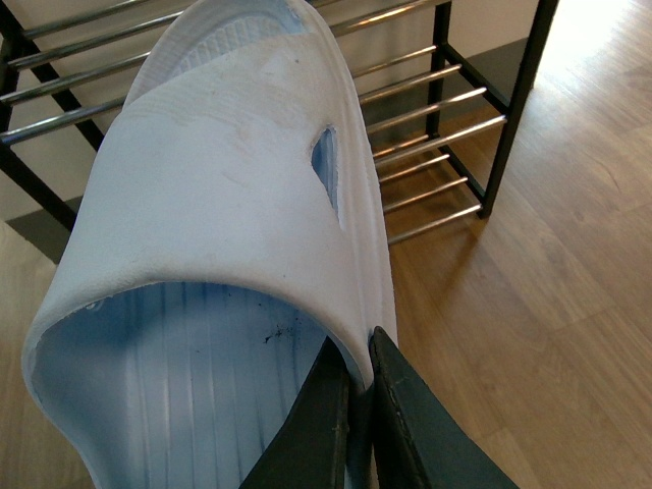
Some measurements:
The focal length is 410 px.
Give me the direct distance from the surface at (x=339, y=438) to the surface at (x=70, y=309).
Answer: 5.3 cm.
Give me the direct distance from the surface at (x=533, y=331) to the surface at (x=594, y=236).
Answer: 19.3 cm.
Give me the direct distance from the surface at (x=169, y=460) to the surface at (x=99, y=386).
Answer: 3.2 cm.
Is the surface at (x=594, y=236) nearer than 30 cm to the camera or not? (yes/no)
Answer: No.
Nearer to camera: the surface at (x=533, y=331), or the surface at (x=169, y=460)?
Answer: The surface at (x=169, y=460).
